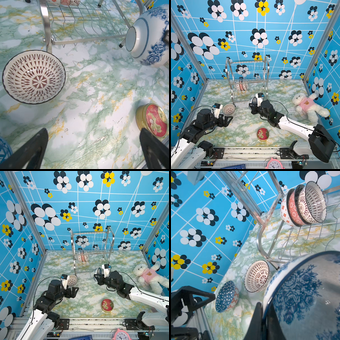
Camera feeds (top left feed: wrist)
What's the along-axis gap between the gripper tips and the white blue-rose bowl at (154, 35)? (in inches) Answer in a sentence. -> The forward distance from the fingertips along the tool axis to the white blue-rose bowl at (154, 35) is 4.7 inches.
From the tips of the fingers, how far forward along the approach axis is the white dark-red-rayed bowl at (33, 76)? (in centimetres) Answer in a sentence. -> The remaining forward travel before the fingers are even with the white dark-red-rayed bowl at (33, 76) is 15.1 centimetres.
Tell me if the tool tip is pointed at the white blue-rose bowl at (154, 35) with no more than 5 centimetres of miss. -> No
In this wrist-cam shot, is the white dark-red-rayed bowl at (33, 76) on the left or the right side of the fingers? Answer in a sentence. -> In the photo, the white dark-red-rayed bowl at (33, 76) is found to the left of the gripper.
